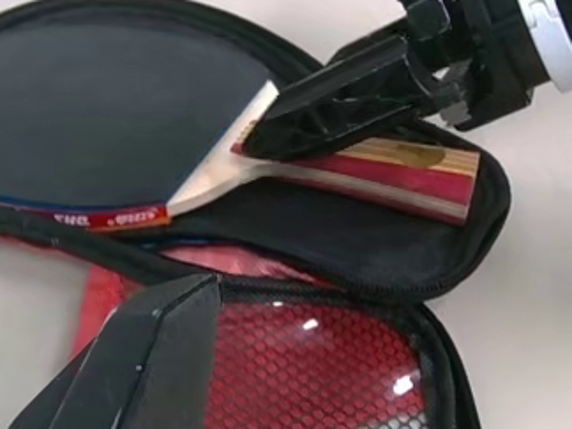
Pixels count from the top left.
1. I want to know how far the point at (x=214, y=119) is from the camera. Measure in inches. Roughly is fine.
12 inches.
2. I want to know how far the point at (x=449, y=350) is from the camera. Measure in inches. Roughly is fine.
9 inches.
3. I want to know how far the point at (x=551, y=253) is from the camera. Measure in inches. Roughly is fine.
10 inches.
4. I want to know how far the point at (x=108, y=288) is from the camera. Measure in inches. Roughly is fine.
10 inches.
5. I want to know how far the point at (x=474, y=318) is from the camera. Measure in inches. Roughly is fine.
9 inches.
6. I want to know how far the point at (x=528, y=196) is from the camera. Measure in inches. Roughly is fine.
11 inches.
